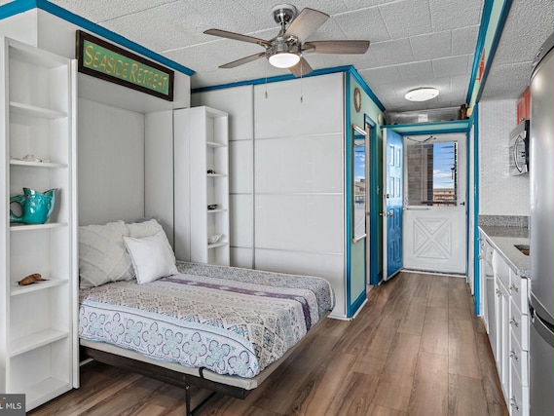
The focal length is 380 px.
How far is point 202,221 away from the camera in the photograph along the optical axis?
3.80 m

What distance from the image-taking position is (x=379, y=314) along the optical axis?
4.10 meters

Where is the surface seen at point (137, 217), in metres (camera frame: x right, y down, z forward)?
(-1.44, 0.10, 3.94)

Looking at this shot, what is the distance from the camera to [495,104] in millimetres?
3782

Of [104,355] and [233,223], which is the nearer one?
[104,355]

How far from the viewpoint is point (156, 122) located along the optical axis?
3996mm

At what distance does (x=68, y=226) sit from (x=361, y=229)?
10.2 feet

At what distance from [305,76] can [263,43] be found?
1537 mm

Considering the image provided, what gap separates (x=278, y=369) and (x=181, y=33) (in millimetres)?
2714

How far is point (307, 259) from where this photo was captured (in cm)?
407

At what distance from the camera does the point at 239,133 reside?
171 inches

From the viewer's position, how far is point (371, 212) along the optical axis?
5.15 m

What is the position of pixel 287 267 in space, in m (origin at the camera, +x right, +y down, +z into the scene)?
(0.11, 0.64, 4.16)

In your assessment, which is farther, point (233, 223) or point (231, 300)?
point (233, 223)

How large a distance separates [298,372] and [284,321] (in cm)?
69

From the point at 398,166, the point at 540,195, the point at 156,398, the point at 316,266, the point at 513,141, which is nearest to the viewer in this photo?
the point at 540,195

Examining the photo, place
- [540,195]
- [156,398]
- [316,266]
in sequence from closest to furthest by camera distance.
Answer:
[540,195] → [156,398] → [316,266]

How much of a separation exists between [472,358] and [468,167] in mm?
3048

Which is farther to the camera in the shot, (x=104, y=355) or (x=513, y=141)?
(x=513, y=141)

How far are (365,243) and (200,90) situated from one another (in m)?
2.74

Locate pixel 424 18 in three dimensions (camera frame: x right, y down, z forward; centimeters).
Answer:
(108, -138, 282)

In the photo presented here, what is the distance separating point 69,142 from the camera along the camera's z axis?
2.43 meters

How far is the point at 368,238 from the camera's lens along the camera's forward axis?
16.5ft
